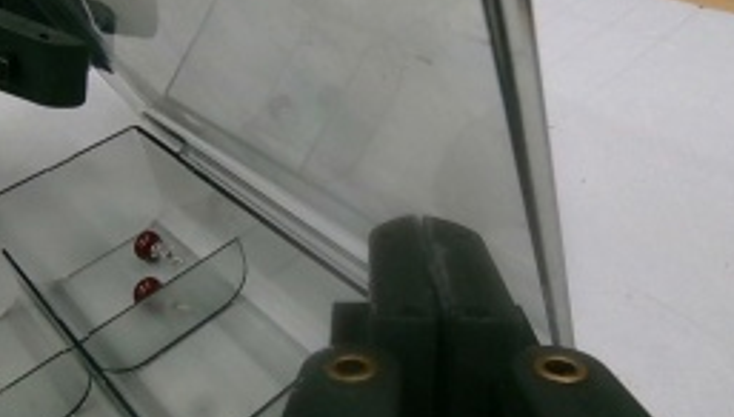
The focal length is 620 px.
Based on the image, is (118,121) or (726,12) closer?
(118,121)

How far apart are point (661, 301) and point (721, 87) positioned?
0.144 metres

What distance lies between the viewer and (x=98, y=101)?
333 millimetres

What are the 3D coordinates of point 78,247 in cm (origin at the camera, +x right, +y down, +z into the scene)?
(-10.9, 1.5, 23.3)

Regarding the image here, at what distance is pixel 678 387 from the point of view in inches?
7.02

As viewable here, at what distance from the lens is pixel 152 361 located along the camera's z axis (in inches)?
7.93

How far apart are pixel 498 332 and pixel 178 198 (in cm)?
17.7

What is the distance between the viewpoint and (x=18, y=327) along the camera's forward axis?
0.712 ft

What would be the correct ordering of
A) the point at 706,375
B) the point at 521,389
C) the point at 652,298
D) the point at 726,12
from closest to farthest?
1. the point at 521,389
2. the point at 706,375
3. the point at 652,298
4. the point at 726,12

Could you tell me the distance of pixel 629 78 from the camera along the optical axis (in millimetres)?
307

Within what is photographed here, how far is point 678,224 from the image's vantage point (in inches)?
9.02

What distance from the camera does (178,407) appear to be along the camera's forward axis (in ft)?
0.615

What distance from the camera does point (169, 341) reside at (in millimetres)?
206

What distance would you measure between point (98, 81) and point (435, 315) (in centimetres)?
32.1

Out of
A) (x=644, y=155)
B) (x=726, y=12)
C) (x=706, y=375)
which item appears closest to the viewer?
(x=706, y=375)

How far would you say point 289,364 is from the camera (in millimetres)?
196

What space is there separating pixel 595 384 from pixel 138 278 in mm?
197

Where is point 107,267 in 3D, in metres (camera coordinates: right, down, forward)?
(-0.100, 0.023, 0.237)

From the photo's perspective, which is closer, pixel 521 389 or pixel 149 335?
pixel 521 389

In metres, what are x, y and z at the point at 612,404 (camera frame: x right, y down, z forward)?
(0.027, 0.021, 0.066)

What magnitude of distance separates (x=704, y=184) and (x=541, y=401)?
0.699 feet

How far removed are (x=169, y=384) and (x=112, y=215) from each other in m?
0.076
